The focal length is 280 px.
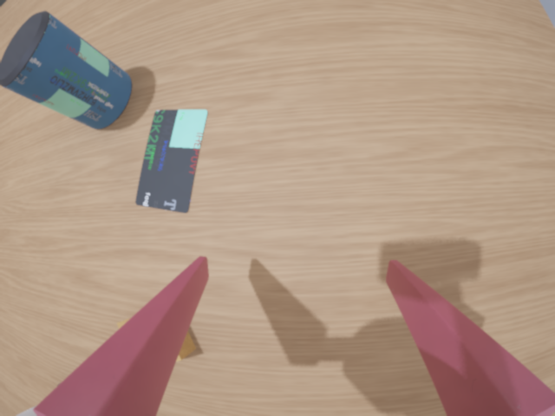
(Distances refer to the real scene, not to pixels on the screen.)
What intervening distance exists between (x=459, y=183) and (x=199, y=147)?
7.93 inches

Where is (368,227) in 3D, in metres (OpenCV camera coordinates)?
(0.063, 0.013, 0.189)

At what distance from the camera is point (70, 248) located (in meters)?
0.235

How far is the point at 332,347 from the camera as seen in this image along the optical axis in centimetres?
18.5

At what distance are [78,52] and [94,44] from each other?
150 millimetres

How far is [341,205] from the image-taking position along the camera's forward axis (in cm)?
19.4

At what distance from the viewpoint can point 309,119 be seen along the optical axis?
0.204 meters

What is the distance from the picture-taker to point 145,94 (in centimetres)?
23.4

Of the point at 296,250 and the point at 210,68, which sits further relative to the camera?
the point at 210,68

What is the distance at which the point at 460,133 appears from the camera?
0.598 ft

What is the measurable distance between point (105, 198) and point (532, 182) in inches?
14.75

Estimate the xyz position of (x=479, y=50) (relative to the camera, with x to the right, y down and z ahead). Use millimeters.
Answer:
(181, -141, 183)

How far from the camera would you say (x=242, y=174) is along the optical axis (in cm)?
20.9

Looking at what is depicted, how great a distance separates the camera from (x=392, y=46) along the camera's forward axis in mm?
197

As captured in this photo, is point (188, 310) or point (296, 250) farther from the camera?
point (296, 250)

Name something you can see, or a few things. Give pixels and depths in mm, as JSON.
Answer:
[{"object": "can", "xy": [64, 73], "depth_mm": 154}, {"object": "card", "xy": [171, 159], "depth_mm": 220}]

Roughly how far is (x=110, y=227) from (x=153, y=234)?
5.1cm

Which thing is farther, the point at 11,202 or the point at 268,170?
the point at 11,202
